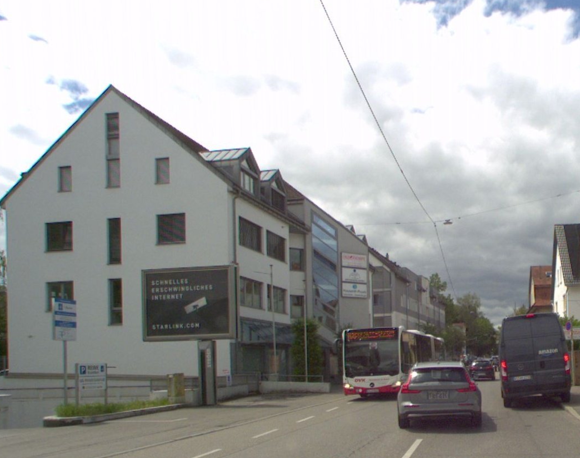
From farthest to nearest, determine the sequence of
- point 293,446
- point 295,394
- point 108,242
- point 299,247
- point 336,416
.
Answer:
point 299,247 > point 108,242 > point 295,394 > point 336,416 > point 293,446

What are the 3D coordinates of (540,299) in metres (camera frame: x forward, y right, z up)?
(65.15, 31.96, -8.00)

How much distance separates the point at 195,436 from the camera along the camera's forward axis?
12.8m

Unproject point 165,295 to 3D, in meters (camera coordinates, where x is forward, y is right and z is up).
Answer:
(23.49, -4.63, -2.67)

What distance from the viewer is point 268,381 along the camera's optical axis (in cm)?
2772

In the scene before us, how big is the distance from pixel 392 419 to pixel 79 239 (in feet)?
82.9

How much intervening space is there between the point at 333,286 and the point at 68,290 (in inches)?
629

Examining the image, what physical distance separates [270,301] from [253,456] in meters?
25.1

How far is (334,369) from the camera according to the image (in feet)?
124

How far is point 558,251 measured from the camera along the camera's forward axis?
46.2 meters

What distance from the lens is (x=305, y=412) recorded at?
17.4 meters

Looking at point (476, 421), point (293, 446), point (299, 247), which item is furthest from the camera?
point (299, 247)

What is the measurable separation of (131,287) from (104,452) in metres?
21.6

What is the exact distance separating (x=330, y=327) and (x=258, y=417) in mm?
22403

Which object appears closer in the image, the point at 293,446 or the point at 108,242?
the point at 293,446

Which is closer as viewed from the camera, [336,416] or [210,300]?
[336,416]

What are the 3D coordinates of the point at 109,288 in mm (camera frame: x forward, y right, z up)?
(33058, -9150, -3423)

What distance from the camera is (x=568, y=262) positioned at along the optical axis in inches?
1657

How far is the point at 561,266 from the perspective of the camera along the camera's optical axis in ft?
146

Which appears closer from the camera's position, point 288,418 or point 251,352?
point 288,418

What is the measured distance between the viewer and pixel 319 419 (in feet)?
47.5

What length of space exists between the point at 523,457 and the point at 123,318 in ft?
90.9

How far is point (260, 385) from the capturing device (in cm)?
2781
